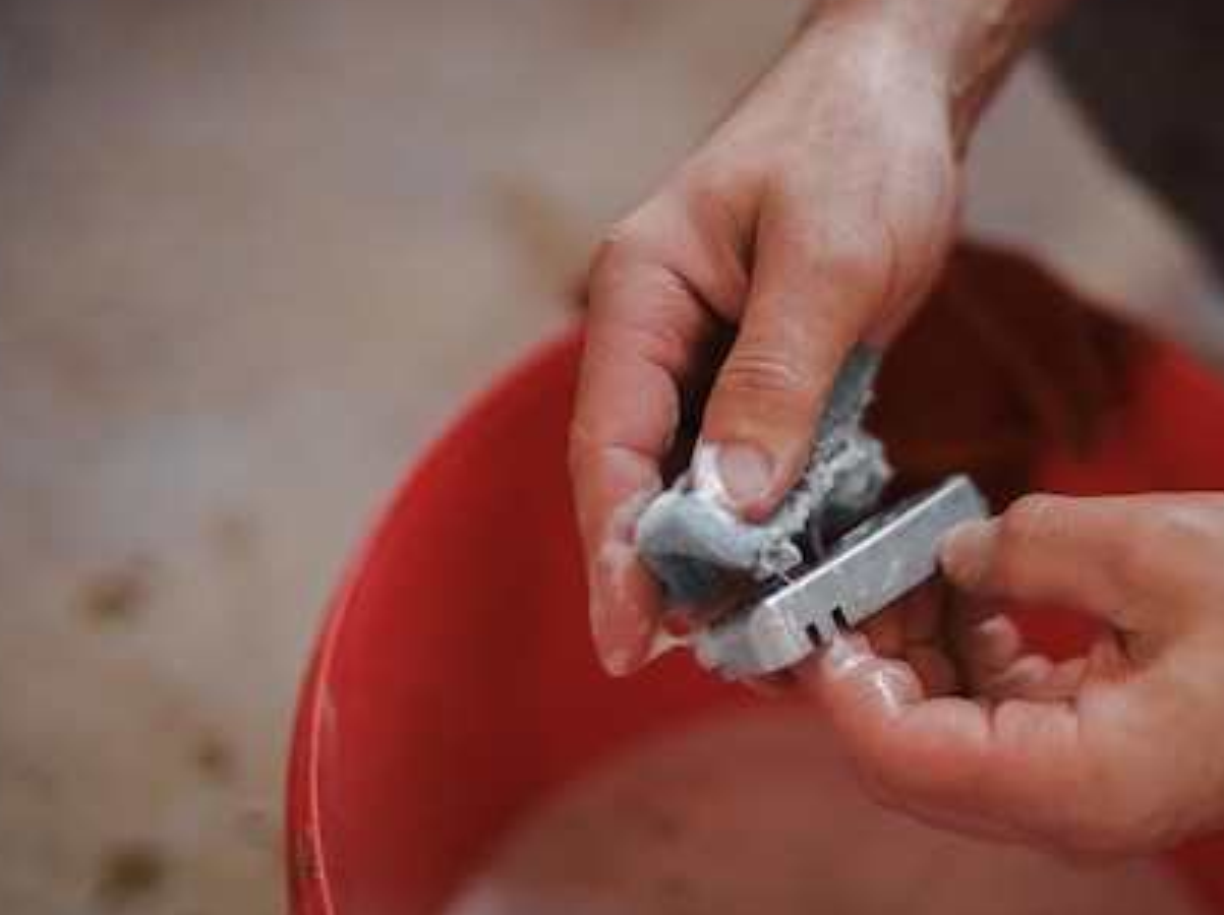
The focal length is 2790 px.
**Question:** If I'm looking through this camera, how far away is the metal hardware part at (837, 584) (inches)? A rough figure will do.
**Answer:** 24 in

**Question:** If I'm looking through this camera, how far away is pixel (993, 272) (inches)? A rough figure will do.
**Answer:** 30 in

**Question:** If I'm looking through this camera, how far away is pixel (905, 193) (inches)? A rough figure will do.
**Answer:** 25 in

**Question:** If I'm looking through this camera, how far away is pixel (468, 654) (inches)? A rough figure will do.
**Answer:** 29 in

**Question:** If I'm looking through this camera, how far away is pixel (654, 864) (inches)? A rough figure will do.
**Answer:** 31 in

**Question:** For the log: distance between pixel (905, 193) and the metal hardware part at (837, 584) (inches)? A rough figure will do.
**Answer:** 4 in

